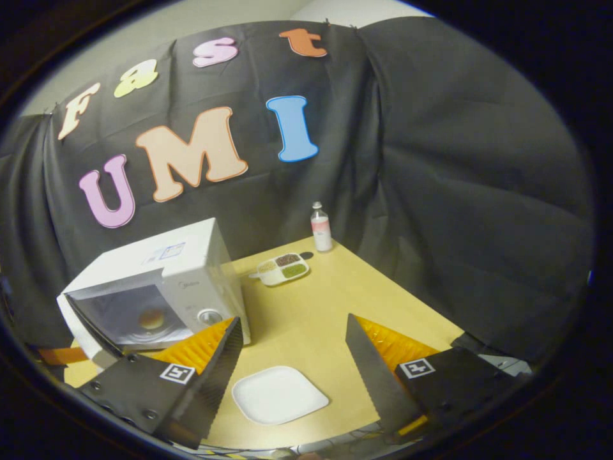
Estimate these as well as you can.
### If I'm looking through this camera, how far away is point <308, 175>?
About 760 millimeters

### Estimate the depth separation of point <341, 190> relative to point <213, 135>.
About 232 millimeters

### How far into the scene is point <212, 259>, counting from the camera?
About 323 millimeters

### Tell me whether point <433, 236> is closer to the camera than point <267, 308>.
No

